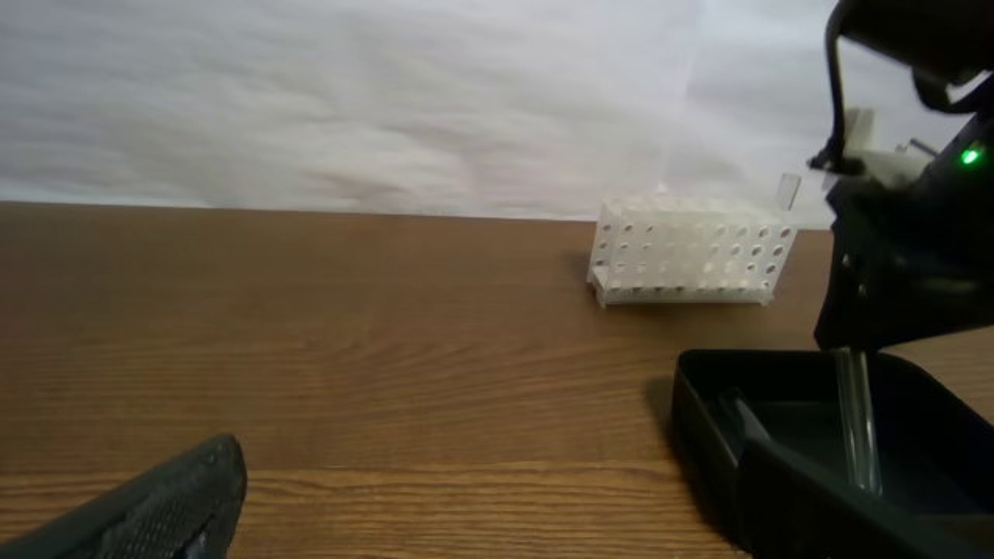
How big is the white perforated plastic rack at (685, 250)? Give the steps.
Actual span: about 18.7 cm
Edges: (592, 250), (789, 248)
Apparent span = sqrt((789 - 592)^2 + (250 - 248)^2) = 197 px
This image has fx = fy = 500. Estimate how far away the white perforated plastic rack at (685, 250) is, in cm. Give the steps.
Distance from the camera = focal length * actual span / apparent span = 500 * 18.7 / 197 = 47.5 cm
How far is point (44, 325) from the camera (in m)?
0.39
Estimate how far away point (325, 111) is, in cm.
56.1
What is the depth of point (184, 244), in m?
0.52
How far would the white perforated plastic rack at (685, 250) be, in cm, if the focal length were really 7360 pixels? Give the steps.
Distance from the camera = focal length * actual span / apparent span = 7360 * 18.7 / 197 = 698.6 cm
